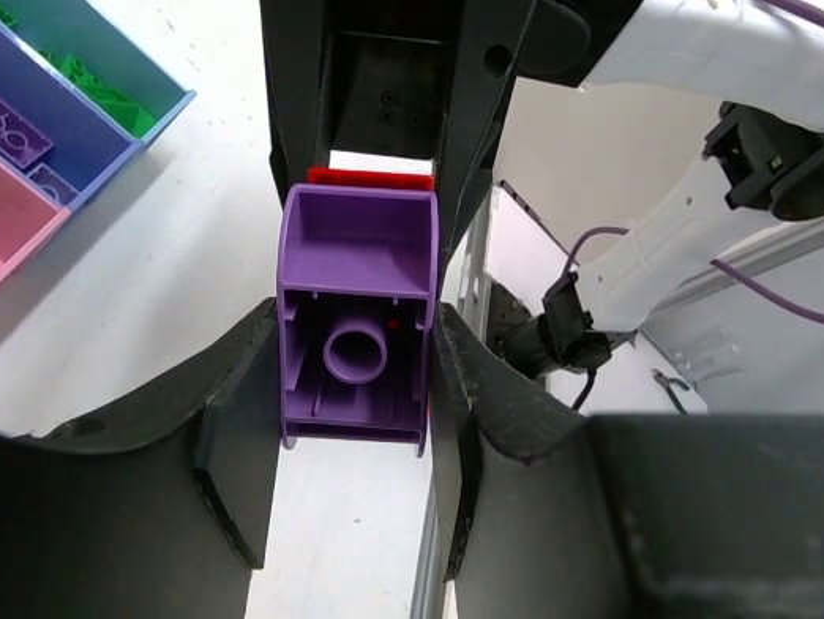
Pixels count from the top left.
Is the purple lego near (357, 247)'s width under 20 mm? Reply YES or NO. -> NO.
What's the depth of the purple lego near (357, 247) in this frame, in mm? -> 138 mm.
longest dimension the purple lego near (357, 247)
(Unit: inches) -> 2.2 in.
